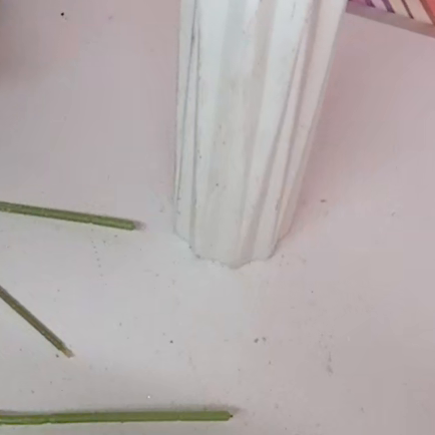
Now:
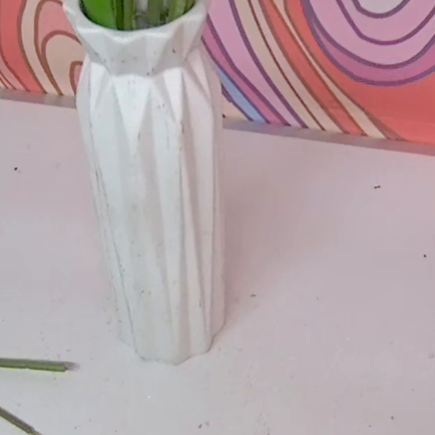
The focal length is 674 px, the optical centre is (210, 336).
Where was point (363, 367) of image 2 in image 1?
out of view
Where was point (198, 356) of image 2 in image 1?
[259, 262]
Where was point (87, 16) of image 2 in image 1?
out of view
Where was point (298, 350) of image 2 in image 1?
[368, 269]
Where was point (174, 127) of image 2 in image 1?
out of view
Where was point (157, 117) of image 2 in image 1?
out of view
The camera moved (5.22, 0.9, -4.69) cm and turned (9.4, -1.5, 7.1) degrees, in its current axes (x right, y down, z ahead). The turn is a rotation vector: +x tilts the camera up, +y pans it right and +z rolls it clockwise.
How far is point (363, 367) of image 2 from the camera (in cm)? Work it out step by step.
In image 1: out of view, so can't triangulate
Estimated depth ≈ 49.4 cm
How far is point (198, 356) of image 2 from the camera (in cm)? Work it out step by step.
In image 1: (259, 262)
Lens distortion: small, but non-square pixels can throw off triangulation
Estimated depth ≈ 50.4 cm
